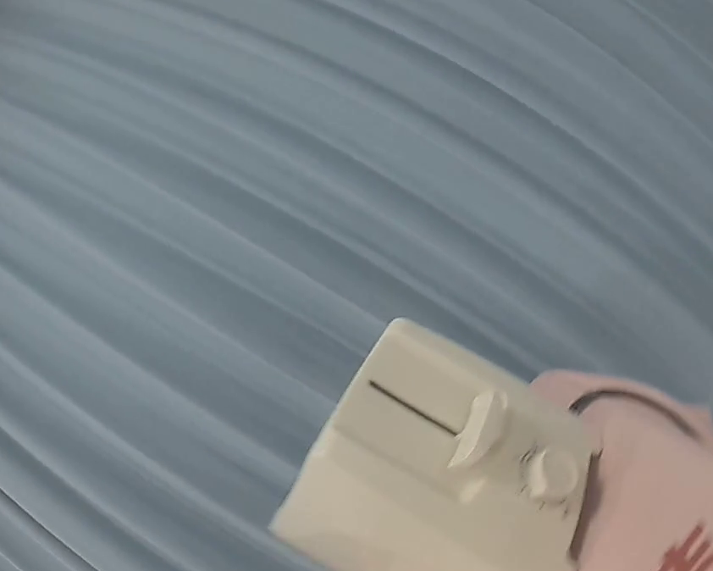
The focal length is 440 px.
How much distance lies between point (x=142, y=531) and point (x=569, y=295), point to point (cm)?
120.2 centimeters
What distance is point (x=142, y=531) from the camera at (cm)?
96.7 centimeters
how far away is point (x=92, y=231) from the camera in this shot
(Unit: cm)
99.7 centimeters
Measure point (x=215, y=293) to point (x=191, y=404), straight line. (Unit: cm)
26.4 centimeters
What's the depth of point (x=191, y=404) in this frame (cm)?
95.6 centimeters
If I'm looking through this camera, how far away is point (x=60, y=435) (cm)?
99.9 centimeters
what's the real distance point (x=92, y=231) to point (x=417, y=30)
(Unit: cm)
86.4 centimeters
